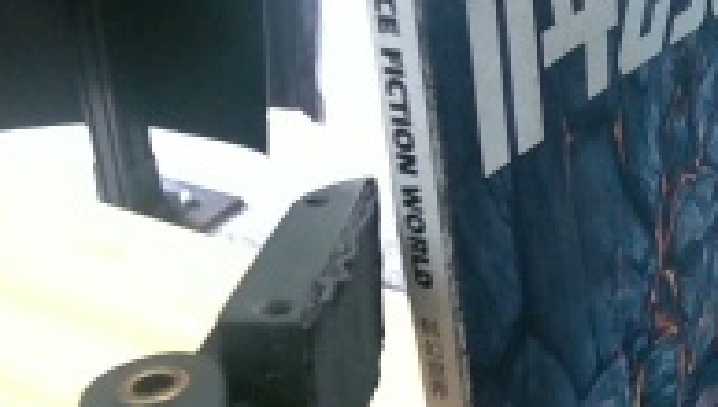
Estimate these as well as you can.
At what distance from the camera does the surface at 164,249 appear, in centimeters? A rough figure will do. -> It's about 47 cm away.
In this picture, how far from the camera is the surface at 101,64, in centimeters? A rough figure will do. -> Somewhere near 149 cm.
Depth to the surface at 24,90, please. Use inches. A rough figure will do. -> 61 in.
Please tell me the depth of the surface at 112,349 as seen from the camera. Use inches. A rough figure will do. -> 16 in, roughly.
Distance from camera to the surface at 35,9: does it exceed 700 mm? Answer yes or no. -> Yes
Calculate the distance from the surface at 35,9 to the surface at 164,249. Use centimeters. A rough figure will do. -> It comes to 115 cm.
